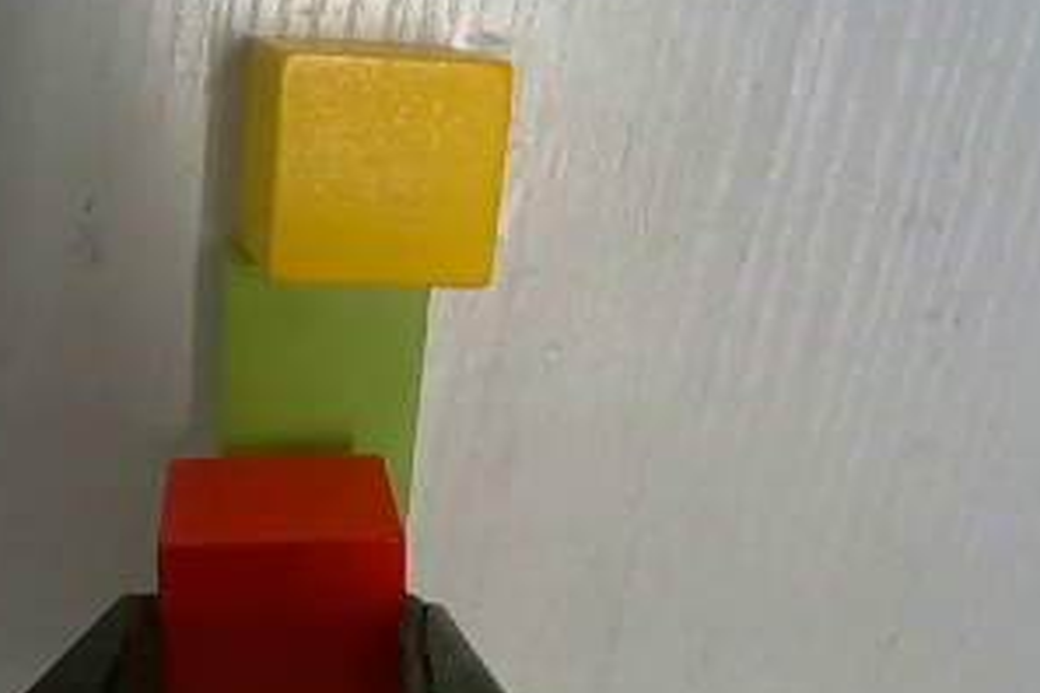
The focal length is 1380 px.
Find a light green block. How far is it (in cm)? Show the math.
Location: (316, 355)
Opposite edges: (223, 357), (418, 401)
Apparent size = sqrt((418 - 223)^2 + (401 - 357)^2) = 200 px
Physical size: about 2.4 cm
Distance = focal length * physical size / apparent size = 1380 * 2.4 / 200 = 16.6 cm
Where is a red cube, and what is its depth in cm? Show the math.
Location: (278, 544)
Opposite edges: (159, 609), (404, 609)
Apparent size = 404 - 159 = 245 px
Physical size: about 2.6 cm
Distance = focal length * physical size / apparent size = 1380 * 2.6 / 245 = 14.6 cm
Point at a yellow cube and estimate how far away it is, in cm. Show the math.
Location: (379, 141)
Opposite edges: (371, 281), (381, 47)
Apparent size = sqrt((381 - 371)^2 + (281 - 47)^2) = 234 px
Physical size: about 2.4 cm
Distance = focal length * physical size / apparent size = 1380 * 2.4 / 234 = 14.2 cm
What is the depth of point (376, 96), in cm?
14.2
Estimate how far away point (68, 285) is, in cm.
16.7
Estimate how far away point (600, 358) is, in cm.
18.3
